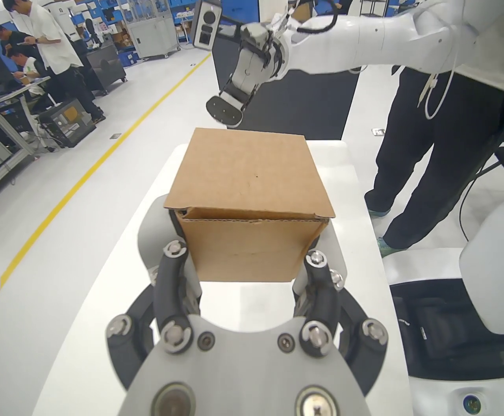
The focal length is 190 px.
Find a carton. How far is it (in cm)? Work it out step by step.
Location: (247, 197)
Edges: (164, 204), (331, 207)
Size in the image = sqrt((331 - 164)**2 + (207 - 204)**2) = 167 px
Real size ~ 8.0 cm
Distance from the camera = focal length * real size / size in the image = 190 * 8.0 / 167 = 9.1 cm
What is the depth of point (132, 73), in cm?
415.7
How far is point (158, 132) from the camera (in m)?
2.154
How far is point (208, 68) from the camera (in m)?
3.580
